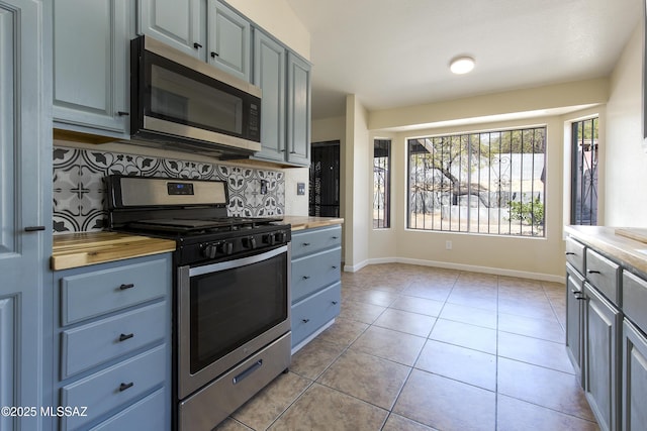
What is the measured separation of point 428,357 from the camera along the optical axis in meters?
2.10

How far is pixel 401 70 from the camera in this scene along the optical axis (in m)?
3.56

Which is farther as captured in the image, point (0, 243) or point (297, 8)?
point (297, 8)

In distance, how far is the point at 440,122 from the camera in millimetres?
4348

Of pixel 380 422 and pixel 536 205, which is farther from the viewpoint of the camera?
pixel 536 205

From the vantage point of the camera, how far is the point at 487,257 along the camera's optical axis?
4.45 m

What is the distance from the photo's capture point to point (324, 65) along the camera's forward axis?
11.7 feet

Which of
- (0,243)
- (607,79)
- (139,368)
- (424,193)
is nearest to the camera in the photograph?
(0,243)

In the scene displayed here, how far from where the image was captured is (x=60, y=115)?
3.77 ft

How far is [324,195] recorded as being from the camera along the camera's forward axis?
5.45 metres

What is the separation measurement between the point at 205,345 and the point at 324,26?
9.47 feet

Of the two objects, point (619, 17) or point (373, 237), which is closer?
point (619, 17)

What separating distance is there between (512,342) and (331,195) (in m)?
3.60

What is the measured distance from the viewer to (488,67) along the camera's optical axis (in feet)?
11.0

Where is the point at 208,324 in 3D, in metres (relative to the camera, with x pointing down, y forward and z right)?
(0.49, 1.35, -0.51)

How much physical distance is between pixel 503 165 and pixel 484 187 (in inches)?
15.8

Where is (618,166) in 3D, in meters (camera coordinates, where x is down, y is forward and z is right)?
(-0.49, 2.97, 2.90)

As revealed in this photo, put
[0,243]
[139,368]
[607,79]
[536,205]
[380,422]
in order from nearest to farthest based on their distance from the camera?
[0,243], [139,368], [380,422], [607,79], [536,205]

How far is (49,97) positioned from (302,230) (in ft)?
4.68

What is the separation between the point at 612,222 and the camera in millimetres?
3121

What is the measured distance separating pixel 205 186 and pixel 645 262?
2.10 m

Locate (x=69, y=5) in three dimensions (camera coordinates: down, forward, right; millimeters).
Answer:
(-811, 1164, -981)

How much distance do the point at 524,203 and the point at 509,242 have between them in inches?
23.9
